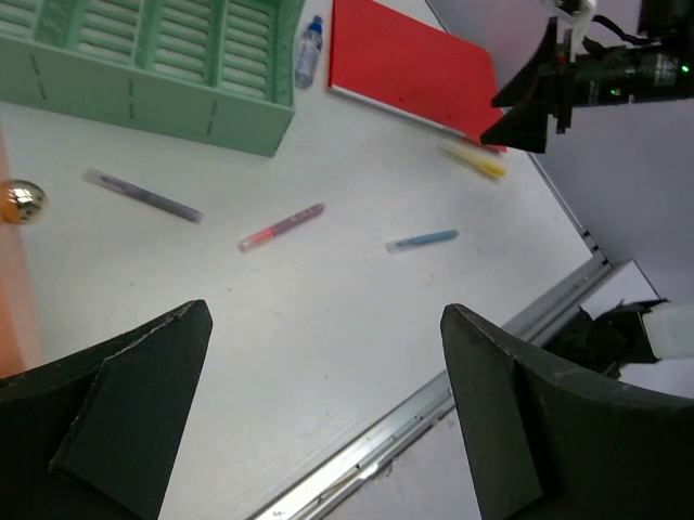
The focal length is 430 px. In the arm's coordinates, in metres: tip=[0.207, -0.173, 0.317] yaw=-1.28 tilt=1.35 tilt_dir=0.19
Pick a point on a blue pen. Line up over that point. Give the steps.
Blue pen: pixel (403, 244)
Going straight down, the gripper lands at: (197, 405)
Offset right in the picture ≈ 0.231 m
Offset up in the picture ≈ 0.215 m
Picture right, in the arm's axes = (cos(yaw), sin(yaw)) = (cos(-1.28), sin(-1.28)) = (0.287, -0.958)
Picture up, in the arm's axes = (-sin(yaw), cos(yaw)) = (0.958, 0.287)
Move = offset right × picture right + offset up × picture up = 0.231 × (0.287, -0.958) + 0.215 × (0.958, 0.287) = (0.272, -0.160) m
Goal = tip + move = (0.207, -0.173) + (0.272, -0.160) = (0.479, -0.333) m
Length of the move = √(0.272² + (-0.160)²) = 0.316 m
Lined up already (within 0.02 m)? 0.316 ≥ 0.02, so no
